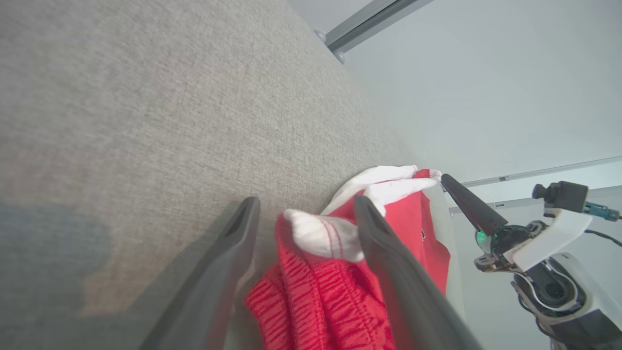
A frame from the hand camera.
Input: Pixel (326, 206) vs pixel (85, 207): is the first one farther from the camera?
Output: Yep.
Input: Taking pixel (89, 84) as the reference, how far behind it is pixel (305, 260) in depth?
Output: 0.030 meters.
Input: Check whether the distance from the camera to pixel (53, 94) is below 0.029 meters.
Output: Nope.
Input: What's the spatial distance between pixel (326, 206) and pixel (53, 94)?
Output: Somewhere around 0.140 meters.
Input: Find the distance between pixel (129, 127) and the camera.
Output: Somewhere near 0.081 meters.
Input: How far does the camera sit from pixel (139, 121)?
Output: I'd say 0.084 meters.
